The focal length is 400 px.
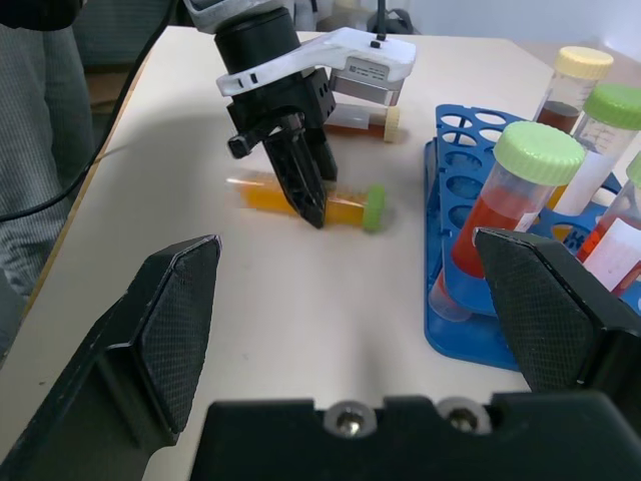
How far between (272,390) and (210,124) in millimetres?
280

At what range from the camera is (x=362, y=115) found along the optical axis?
0.37 metres

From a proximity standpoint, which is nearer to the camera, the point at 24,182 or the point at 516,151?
the point at 516,151

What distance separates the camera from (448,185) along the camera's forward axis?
265 millimetres

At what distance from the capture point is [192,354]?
0.08 meters

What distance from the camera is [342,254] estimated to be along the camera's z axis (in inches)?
10.54

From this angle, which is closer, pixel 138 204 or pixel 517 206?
pixel 517 206

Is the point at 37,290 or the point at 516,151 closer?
the point at 516,151

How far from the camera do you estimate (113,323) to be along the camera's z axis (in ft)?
0.21

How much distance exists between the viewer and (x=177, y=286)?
7.5 centimetres

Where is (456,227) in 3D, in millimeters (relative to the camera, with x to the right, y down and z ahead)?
(79, -7, 225)

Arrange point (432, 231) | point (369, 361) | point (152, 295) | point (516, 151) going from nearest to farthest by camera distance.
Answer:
point (152, 295)
point (516, 151)
point (369, 361)
point (432, 231)

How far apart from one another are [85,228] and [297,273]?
0.497ft

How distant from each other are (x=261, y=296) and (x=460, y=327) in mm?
116

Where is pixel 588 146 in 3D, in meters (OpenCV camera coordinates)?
(0.156, -0.053, 0.225)

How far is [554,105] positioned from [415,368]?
21.5 centimetres

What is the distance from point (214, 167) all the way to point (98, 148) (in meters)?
0.12

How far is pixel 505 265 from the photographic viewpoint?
0.09 m

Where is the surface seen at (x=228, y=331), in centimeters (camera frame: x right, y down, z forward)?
(-4.8, 5.1, 21.9)

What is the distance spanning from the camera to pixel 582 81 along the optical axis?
26.3cm

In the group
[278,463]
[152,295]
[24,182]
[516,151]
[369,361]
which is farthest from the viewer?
[24,182]

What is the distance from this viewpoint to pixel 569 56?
264mm

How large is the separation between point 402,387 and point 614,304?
15.2cm
